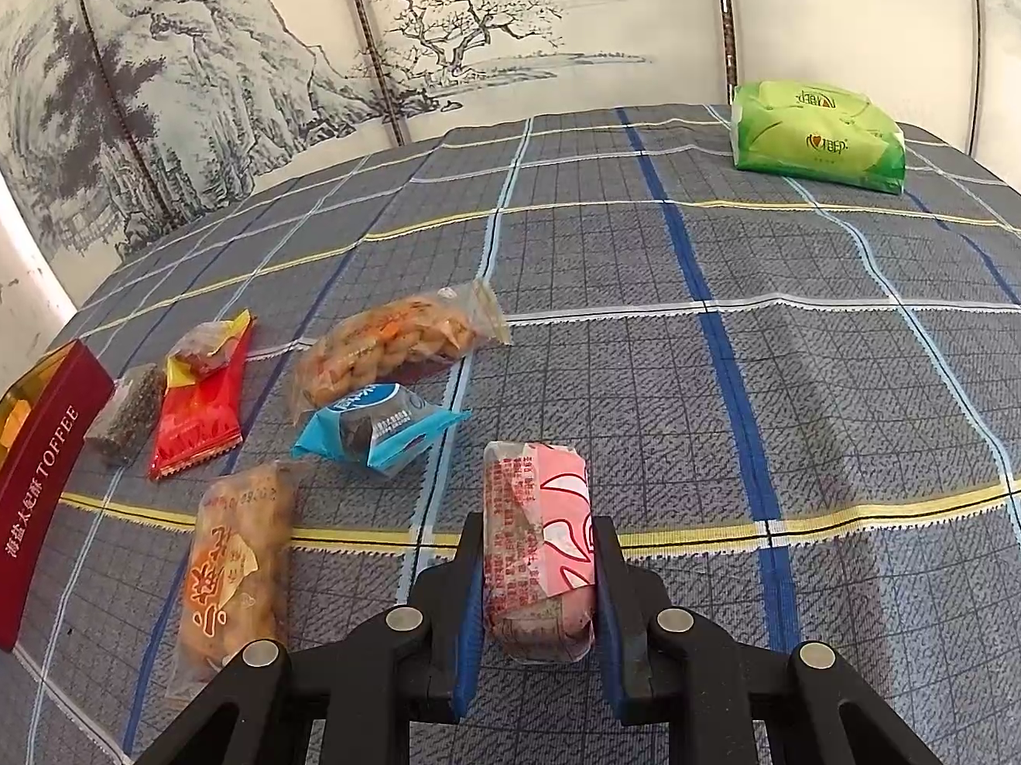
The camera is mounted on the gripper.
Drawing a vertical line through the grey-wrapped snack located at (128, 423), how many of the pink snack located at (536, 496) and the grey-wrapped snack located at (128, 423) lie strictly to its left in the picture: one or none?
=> None
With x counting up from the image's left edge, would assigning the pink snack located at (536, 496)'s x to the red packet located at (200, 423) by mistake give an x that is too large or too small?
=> Too large
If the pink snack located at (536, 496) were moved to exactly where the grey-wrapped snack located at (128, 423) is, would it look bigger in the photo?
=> No
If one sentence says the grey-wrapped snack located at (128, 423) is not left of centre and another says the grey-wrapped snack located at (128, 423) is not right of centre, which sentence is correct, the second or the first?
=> The second
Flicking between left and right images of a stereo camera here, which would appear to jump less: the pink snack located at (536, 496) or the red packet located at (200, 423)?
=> The red packet
